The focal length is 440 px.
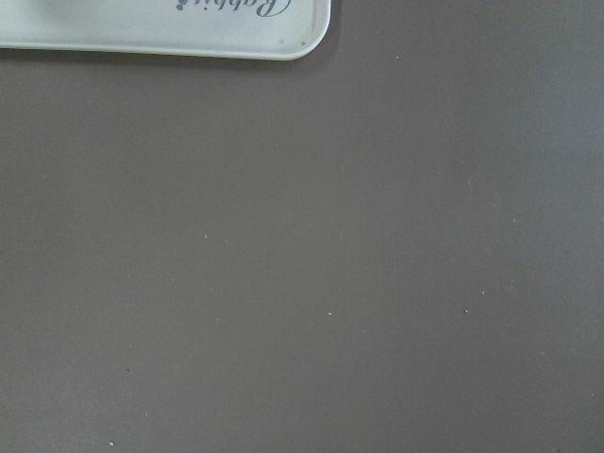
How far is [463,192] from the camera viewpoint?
1.128 feet

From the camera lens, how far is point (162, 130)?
338mm

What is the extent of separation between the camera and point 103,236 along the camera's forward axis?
340 millimetres

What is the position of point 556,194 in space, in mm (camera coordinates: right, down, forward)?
(200, -27, 345)

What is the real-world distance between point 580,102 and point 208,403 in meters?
0.377

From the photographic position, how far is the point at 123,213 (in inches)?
13.38

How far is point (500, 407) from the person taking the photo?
1.149ft

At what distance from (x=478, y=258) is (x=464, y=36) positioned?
17.3cm

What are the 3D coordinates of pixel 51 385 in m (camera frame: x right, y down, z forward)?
(-0.197, 0.123, 0.344)

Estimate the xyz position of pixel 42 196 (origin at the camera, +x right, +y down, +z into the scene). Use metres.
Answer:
(-0.200, -0.025, 0.338)

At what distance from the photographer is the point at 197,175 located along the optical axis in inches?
13.38

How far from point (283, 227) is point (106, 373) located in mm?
180

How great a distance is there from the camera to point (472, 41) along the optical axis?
0.340m

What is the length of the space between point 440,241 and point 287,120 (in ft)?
0.499

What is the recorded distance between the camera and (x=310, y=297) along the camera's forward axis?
34.5 cm

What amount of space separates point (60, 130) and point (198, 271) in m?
0.151

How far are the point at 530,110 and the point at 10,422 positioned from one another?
1.563ft

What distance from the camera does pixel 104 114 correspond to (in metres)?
0.337
